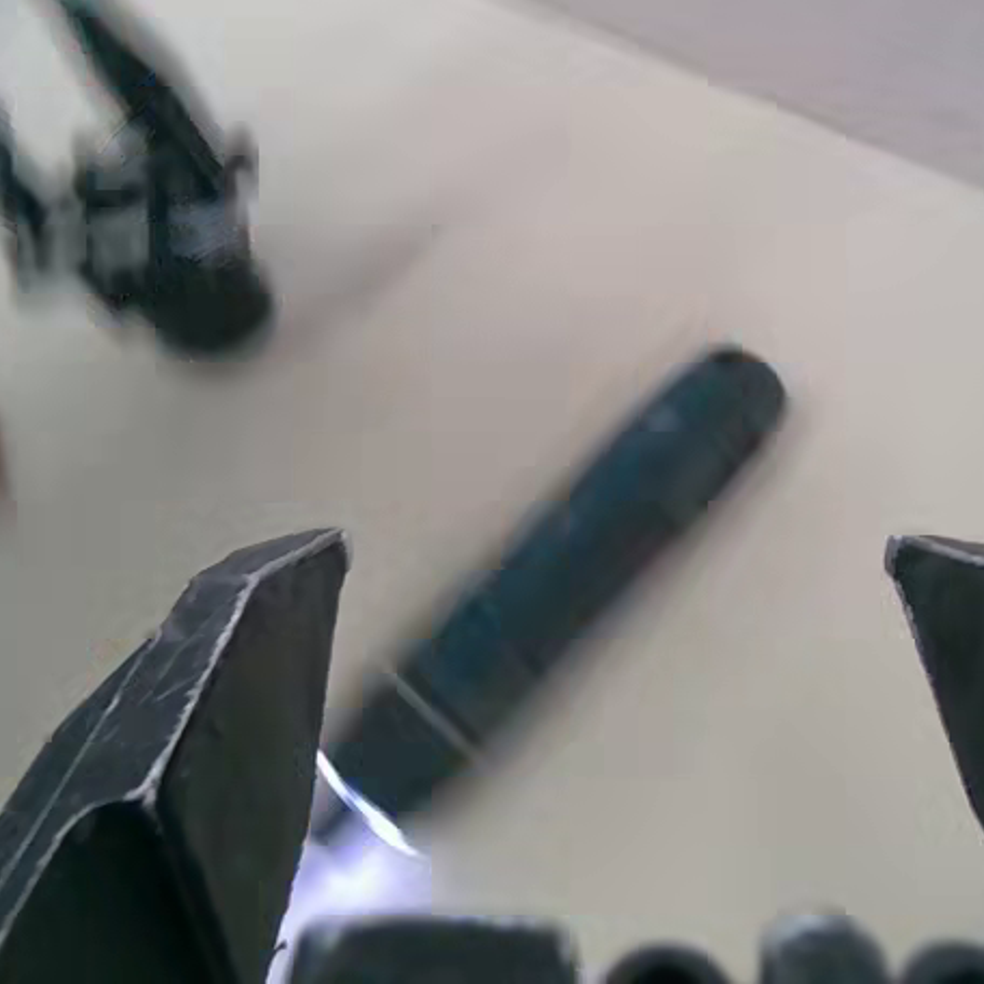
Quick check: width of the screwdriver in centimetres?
approximately 3.1 cm
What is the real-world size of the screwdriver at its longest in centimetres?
approximately 16.3 cm
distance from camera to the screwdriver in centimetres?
approximately 23.4 cm
